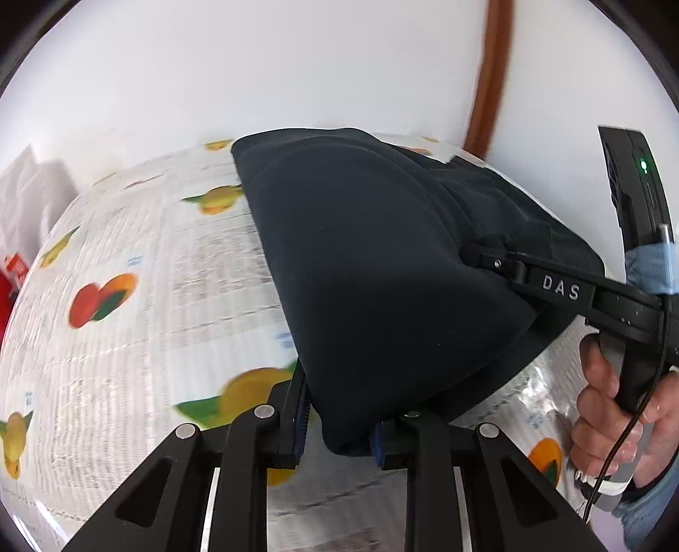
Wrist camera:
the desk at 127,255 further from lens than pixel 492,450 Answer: Yes.
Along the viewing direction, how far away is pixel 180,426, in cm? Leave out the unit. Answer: 6.4
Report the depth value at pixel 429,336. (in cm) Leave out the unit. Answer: 9.4
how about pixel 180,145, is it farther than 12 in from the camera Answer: Yes.
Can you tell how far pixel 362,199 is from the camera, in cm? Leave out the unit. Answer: 14.1
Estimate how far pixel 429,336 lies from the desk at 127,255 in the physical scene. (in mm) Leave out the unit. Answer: 268
